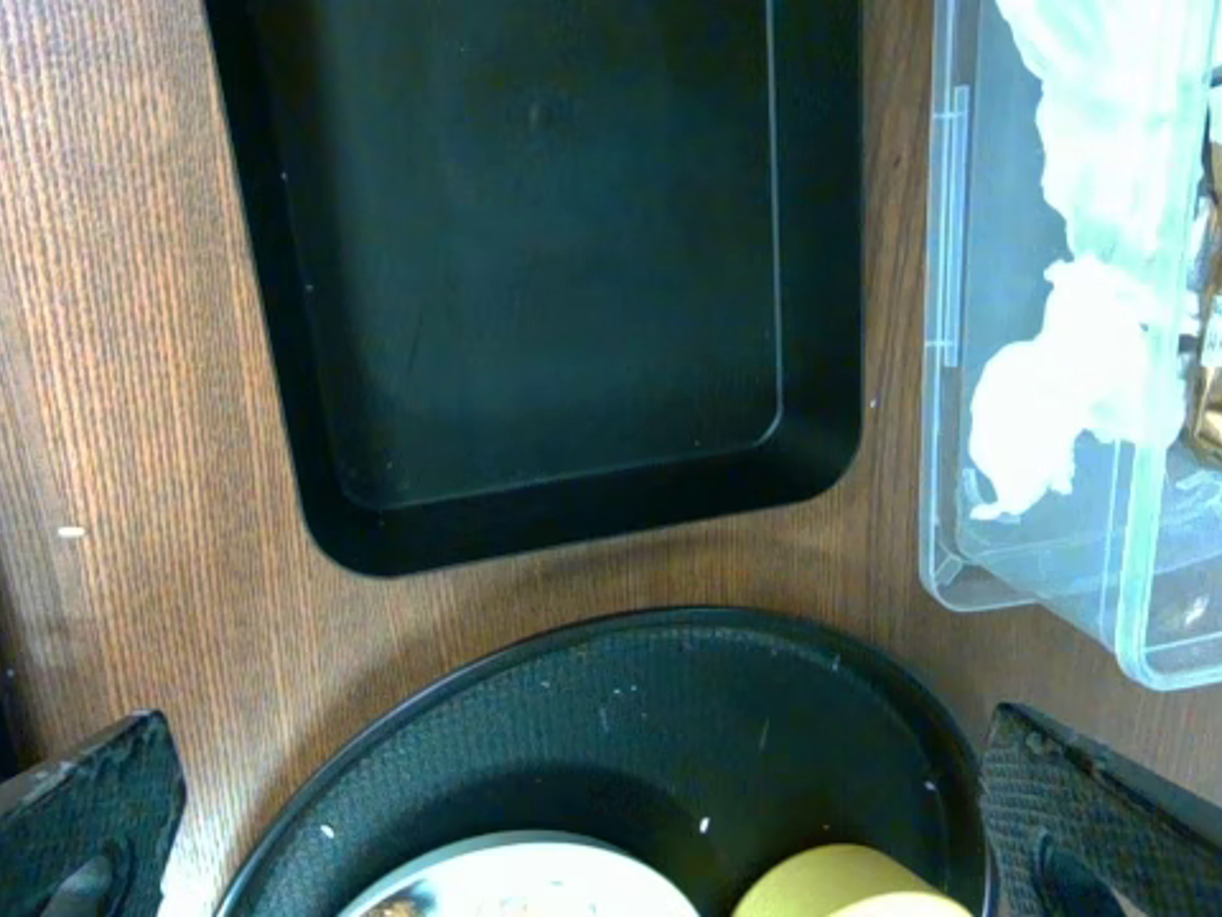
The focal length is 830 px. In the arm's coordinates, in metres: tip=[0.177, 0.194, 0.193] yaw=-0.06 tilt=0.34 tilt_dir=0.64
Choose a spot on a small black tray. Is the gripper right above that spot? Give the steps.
Small black tray: at (553, 174)
Going straight down, the gripper lands at: (431, 423)
Error right in the picture ≈ 0.044 m
Error up in the picture ≈ 0.084 m
Picture right, in the arm's axes = (cos(yaw), sin(yaw)) = (cos(-0.06), sin(-0.06)) = (0.998, -0.060)
Picture up, in the arm's axes = (-sin(yaw), cos(yaw)) = (0.060, 0.998)
Move = error right × picture right + error up × picture up = 0.044 × (0.998, -0.060) + 0.084 × (0.060, 0.998) = (0.049, 0.081) m
New position = tip + move = (0.177, 0.194) + (0.049, 0.081) = (0.226, 0.275) m
Distance to move = √(0.049² + 0.081²) = 0.095 m
Lined up (within 0.02 m)? 0.095 ≥ 0.02, so no
